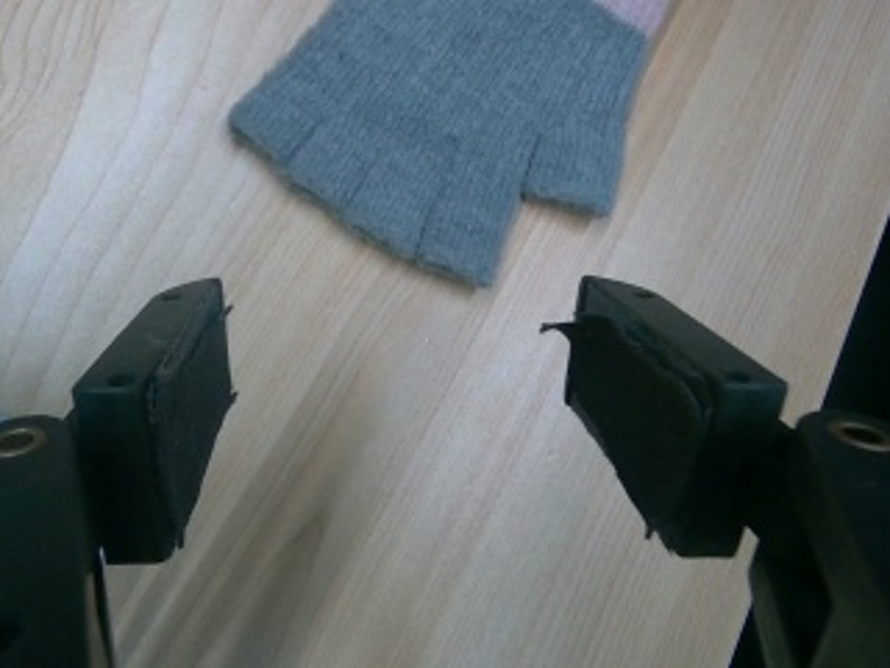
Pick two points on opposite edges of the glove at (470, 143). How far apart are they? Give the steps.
True size ≈ 12.5 cm
Edges: (246, 143), (624, 143)
Size in pixels = 624 - 246 = 378 px
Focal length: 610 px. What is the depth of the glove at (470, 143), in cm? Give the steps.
Depth = focal length * true size / size in pixels = 610 * 12.5 / 378 = 20.2 cm
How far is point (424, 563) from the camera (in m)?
0.169
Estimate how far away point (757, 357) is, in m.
0.193
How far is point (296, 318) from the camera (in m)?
0.178
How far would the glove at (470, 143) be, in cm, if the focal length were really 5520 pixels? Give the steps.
Depth = focal length * true size / size in pixels = 5520 * 12.5 / 378 = 182.5 cm
